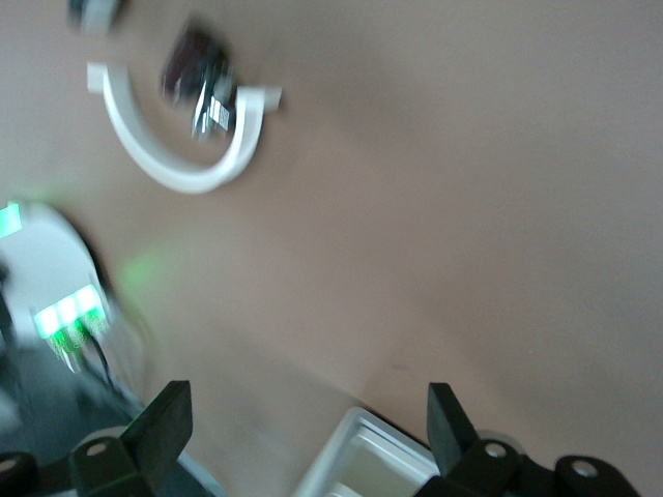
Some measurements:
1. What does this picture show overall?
Black gripper fingers are at the bottom of the view, with a white curved piece, a white container and a device with glowing green lights on or near a plain surface.
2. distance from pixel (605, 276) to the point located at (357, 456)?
11.0 inches.
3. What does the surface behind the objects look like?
It is a plain, smooth, beige-brown surface.
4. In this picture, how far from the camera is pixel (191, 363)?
21.6 inches.
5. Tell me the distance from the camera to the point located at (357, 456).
15.7 inches.
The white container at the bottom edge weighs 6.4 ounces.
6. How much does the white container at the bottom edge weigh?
6.4 ounces
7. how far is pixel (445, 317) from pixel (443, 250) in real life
2.5 inches.
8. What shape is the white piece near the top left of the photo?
It is shaped like a U, with small tabs at its ends.
